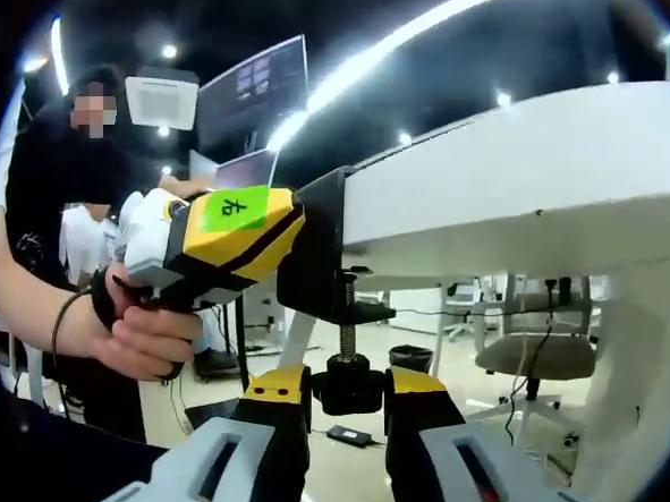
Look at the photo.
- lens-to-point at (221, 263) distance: 3.8 inches.
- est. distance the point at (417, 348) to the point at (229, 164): 55.5 inches.
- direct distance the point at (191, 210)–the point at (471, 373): 73.9 inches.
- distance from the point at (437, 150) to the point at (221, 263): 3.6 inches.
